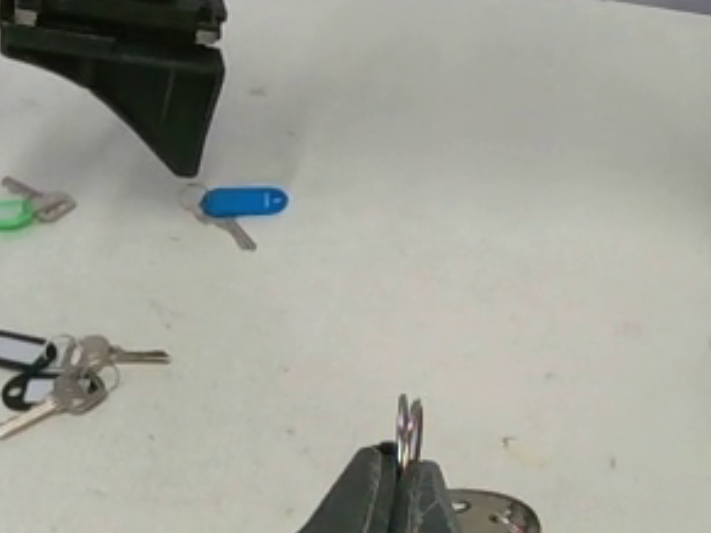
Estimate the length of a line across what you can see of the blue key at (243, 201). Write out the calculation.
Real size ≈ 4.9 cm
Edge pixels: (201, 205), (286, 199)
Size in pixels = sqrt((286 - 201)^2 + (205 - 199)^2) = 85 px
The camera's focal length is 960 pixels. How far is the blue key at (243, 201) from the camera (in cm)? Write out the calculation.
Distance from the camera = focal length * real size / size in pixels = 960 * 4.9 / 85 = 55.3 cm
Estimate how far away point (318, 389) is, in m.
0.472
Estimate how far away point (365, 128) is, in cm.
60.8
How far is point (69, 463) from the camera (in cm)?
43.9
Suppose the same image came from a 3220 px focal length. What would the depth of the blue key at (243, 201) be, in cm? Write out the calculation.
Distance from the camera = focal length * real size / size in pixels = 3220 * 4.9 / 85 = 185.6 cm
